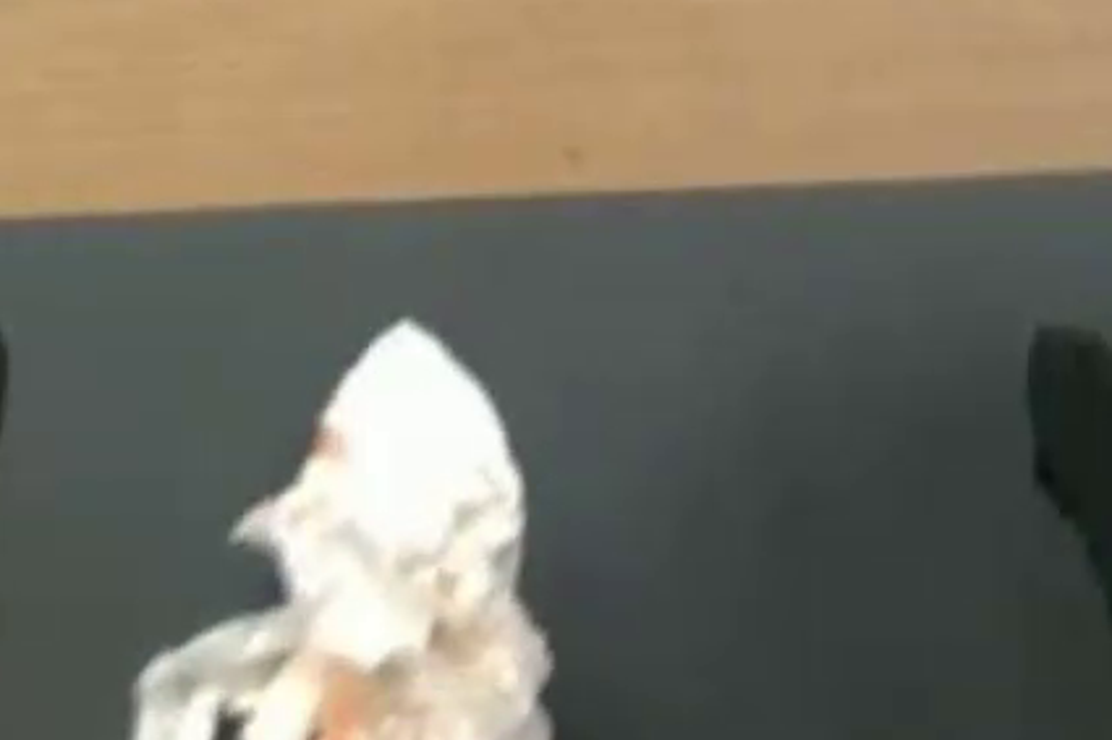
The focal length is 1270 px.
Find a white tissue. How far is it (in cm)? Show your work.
Pixel: (375, 699)
Edges: (135, 729), (549, 666)
Span in the image = √((549 - 135)² + (729 - 666)²) = 419 px
Real span ≈ 6.1 cm
Depth = focal length × real span / span in the image = 1270 × 6.1 / 419 = 18.5 cm
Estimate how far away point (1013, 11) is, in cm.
36.7
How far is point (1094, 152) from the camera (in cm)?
32.3
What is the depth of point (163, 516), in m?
0.238
